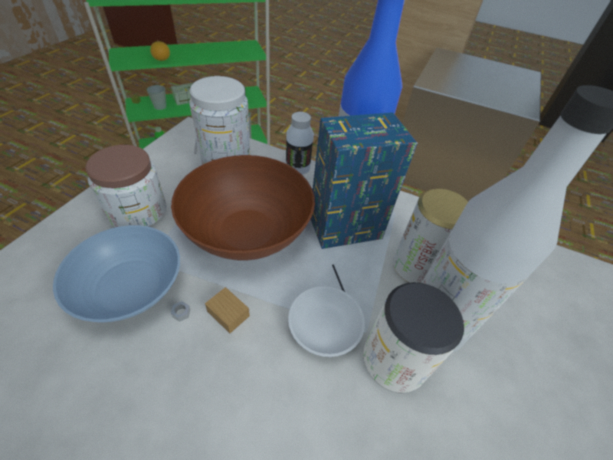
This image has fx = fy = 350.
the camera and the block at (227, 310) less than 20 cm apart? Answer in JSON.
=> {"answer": false}
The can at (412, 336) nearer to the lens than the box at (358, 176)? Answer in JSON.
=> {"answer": true}
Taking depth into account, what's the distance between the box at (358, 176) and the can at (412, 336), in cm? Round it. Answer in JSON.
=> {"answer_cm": 19}
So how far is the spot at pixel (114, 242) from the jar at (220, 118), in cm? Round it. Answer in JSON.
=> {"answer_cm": 22}
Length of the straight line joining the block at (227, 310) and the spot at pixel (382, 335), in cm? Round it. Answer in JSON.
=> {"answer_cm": 18}
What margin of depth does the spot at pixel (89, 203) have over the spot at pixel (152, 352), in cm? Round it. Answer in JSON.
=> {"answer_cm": 14}
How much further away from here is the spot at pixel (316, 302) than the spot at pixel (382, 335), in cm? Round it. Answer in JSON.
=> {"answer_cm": 11}
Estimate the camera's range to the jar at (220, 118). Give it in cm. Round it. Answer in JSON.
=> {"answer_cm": 49}
